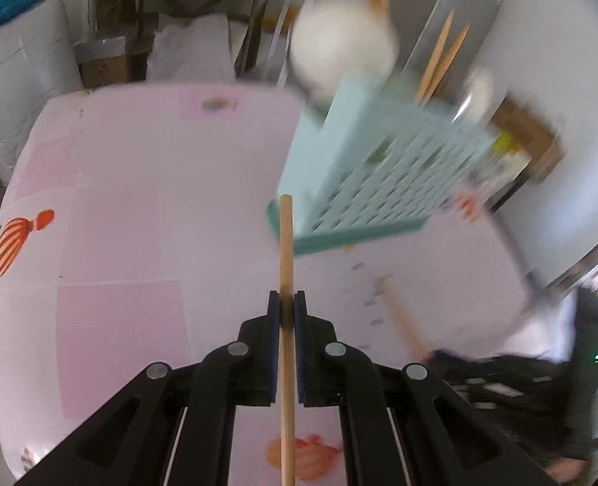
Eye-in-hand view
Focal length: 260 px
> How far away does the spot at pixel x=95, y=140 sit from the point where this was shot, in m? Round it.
0.21
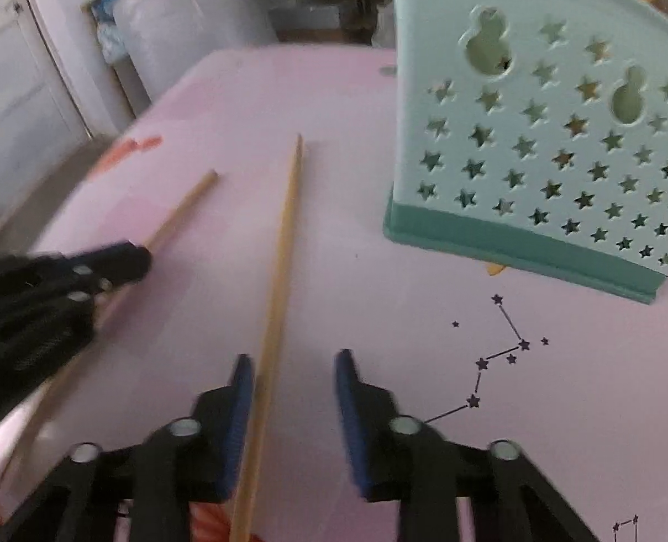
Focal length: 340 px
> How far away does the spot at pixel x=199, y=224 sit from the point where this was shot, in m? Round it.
0.19
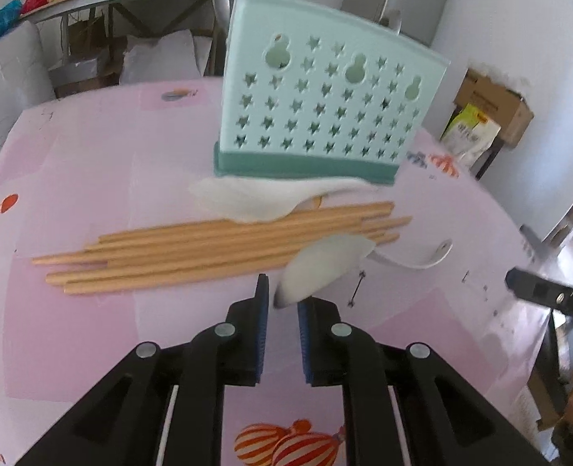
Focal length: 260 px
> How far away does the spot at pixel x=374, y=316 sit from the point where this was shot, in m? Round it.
0.15
